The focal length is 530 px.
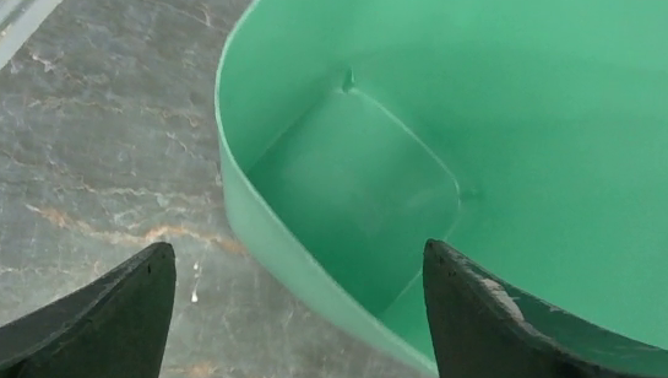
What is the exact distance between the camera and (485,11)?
1.070 feet

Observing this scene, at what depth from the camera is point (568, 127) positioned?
33.8 cm

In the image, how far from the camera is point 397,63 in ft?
1.347

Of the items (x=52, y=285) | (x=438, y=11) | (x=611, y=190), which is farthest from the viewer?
(x=52, y=285)

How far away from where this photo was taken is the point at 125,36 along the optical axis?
0.435 meters

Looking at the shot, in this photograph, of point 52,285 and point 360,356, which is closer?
point 52,285

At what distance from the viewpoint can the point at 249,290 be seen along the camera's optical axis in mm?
422

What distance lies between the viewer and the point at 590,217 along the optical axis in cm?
30.3

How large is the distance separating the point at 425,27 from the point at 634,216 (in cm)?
17.4

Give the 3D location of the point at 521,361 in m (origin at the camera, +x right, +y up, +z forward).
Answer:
(0.029, -0.027, 0.085)

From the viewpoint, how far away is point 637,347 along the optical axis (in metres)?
0.082

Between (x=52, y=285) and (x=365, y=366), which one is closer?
(x=52, y=285)

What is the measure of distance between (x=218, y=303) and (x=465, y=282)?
13.03 inches

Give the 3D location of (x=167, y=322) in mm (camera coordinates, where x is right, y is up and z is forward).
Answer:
(-45, -36, 140)

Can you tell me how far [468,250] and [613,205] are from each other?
15.5cm

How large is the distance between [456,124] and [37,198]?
13.26 inches

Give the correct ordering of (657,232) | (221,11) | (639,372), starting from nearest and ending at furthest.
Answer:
1. (639,372)
2. (657,232)
3. (221,11)

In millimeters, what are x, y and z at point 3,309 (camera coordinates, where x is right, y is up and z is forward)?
(-246, -90, 377)

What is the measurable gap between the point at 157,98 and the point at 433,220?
0.847 feet

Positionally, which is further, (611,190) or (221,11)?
(221,11)

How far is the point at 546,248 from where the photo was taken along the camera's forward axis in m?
0.328

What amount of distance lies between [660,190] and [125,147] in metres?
0.364

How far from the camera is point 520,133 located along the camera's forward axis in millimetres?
378
